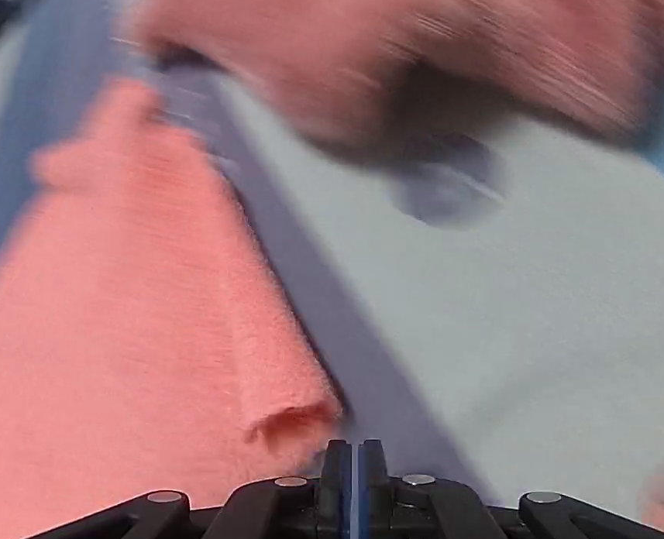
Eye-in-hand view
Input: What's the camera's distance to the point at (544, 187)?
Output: Roughly 19.9 centimeters.
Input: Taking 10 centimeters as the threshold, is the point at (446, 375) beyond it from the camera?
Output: Yep.
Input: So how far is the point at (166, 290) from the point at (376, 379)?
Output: Roughly 11.3 centimeters.
